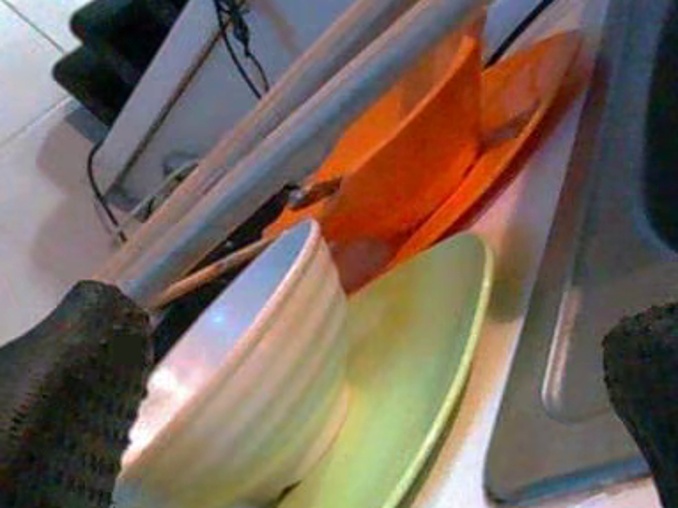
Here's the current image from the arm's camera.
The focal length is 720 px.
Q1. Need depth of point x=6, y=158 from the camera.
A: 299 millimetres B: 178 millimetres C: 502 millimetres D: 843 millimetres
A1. D

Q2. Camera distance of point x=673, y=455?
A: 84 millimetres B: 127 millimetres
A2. A

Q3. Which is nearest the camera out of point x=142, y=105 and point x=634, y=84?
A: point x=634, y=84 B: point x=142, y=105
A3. A

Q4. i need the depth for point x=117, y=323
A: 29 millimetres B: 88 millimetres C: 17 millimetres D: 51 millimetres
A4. B

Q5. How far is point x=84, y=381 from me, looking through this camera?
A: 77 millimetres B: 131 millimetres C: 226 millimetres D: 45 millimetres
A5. A

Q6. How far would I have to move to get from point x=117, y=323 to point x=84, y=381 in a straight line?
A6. 13 millimetres

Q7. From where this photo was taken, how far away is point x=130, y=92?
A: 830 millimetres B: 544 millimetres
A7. A

